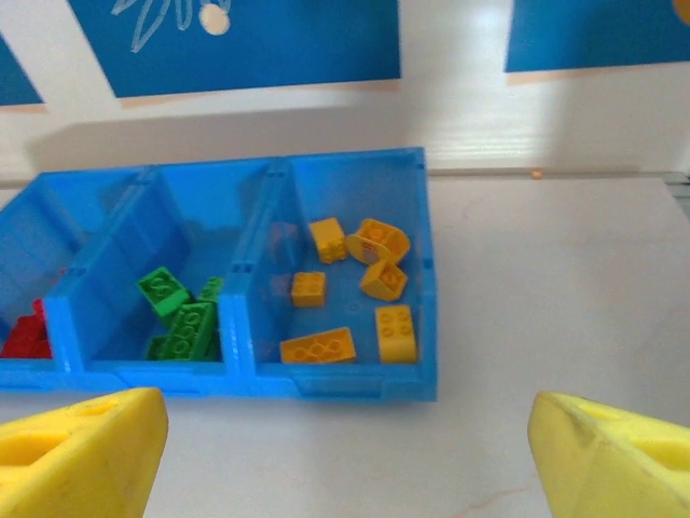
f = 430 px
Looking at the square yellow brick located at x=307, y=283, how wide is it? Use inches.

1.4

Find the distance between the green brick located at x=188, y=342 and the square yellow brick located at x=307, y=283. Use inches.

5.2

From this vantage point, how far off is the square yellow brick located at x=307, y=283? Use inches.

17.4

